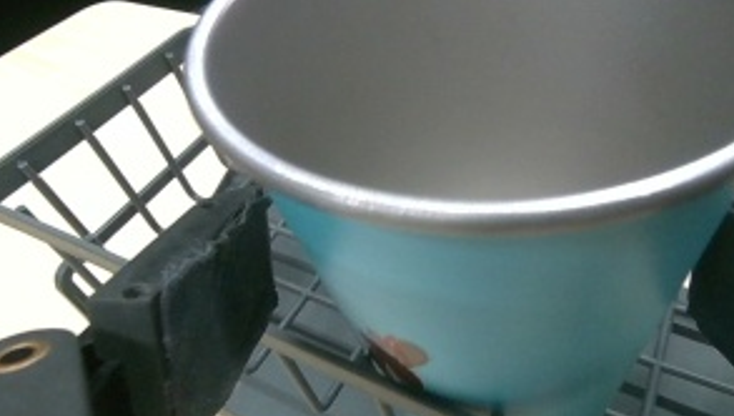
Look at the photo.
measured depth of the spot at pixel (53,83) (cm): 41.1
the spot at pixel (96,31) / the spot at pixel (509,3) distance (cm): 43.4
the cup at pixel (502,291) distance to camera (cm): 6.0
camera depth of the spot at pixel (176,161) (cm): 22.2
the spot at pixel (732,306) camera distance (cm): 7.9
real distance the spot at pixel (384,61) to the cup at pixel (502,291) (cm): 7.5
